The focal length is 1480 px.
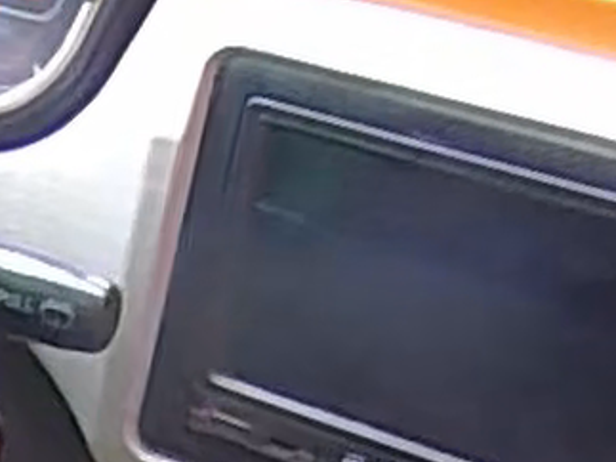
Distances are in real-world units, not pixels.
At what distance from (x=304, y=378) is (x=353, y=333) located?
0.02 meters

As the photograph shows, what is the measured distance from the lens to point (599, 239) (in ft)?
1.47

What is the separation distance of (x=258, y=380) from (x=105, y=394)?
0.05 metres

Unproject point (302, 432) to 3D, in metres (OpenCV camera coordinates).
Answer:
(-0.002, 0.065, 0.483)

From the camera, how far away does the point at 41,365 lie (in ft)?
1.63

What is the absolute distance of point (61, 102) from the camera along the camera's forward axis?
50.5cm

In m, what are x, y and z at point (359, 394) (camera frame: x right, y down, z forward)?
(0.016, 0.052, 0.477)

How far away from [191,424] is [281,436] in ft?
0.10

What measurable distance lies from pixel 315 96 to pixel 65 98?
0.300 feet

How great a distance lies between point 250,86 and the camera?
1.573 feet

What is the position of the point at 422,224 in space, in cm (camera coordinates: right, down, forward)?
(3.5, -0.2, 46.3)

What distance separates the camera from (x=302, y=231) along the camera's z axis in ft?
1.56

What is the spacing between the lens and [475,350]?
46.5 centimetres

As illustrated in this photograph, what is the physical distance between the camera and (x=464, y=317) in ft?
1.53

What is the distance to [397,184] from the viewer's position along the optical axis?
1.522 ft

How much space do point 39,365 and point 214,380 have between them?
0.06m

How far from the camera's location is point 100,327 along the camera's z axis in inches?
15.63

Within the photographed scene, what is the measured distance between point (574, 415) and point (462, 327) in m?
0.04
